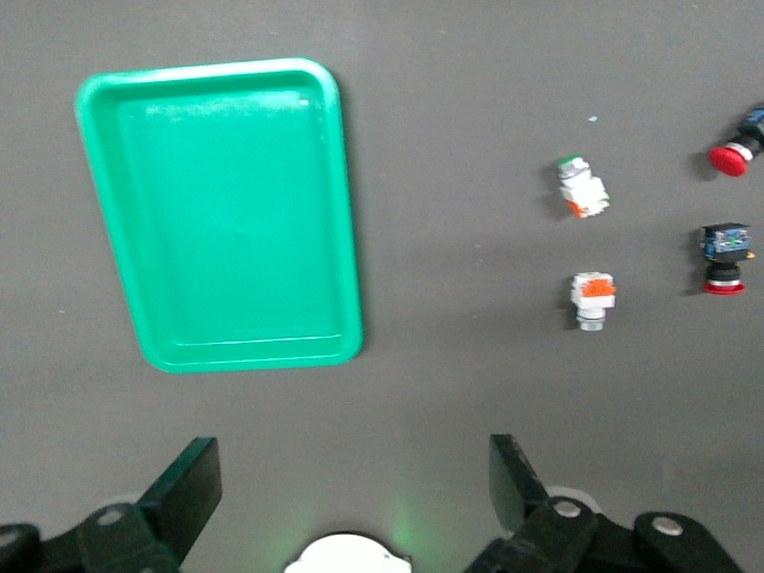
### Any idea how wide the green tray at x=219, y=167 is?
My estimate is 264 mm.

